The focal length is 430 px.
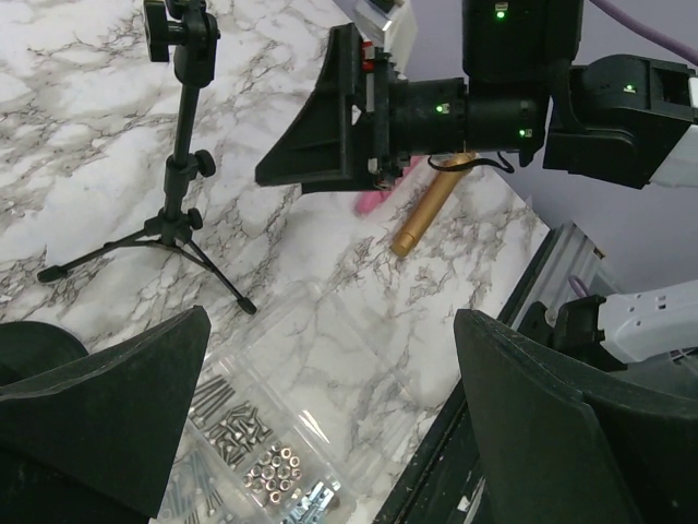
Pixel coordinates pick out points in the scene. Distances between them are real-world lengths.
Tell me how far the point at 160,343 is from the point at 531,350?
0.309 feet

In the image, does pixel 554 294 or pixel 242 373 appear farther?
pixel 554 294

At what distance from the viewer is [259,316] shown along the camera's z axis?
0.465 metres

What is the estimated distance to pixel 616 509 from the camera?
6.6cm

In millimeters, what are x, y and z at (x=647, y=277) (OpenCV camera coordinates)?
(524, 19, 750)

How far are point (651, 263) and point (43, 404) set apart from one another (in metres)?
0.868

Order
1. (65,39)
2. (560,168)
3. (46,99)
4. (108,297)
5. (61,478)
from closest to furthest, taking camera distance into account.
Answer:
1. (61,478)
2. (560,168)
3. (108,297)
4. (46,99)
5. (65,39)

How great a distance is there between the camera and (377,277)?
0.551 m

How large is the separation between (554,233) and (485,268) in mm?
202

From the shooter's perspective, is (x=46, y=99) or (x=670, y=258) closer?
(x=46, y=99)

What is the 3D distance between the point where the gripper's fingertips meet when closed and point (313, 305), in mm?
352

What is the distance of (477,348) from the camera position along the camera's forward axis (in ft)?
0.410

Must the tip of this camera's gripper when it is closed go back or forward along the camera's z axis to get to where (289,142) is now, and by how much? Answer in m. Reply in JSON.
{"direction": "forward", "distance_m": 0.167}

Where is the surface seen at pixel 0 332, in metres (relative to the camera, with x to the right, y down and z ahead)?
(-0.293, 0.054, 0.352)

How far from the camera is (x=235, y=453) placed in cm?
40.2

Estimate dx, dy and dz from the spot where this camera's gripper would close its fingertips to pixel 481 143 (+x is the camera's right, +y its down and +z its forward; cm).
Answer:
(10.2, -11.0, 16.4)

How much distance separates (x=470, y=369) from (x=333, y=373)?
362mm

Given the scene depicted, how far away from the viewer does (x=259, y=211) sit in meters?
0.513

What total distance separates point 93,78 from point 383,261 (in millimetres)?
407

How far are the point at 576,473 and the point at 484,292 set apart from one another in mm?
570

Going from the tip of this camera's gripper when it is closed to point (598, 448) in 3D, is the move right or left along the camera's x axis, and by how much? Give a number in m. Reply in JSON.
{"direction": "right", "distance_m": 0.045}

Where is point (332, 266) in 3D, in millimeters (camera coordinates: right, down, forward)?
(-24, 0, 528)

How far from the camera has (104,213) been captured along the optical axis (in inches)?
17.19

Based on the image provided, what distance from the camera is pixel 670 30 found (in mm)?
528

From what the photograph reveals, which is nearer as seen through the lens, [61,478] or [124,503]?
[61,478]

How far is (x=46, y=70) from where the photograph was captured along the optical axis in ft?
1.533

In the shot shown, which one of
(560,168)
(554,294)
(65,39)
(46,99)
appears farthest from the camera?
(554,294)
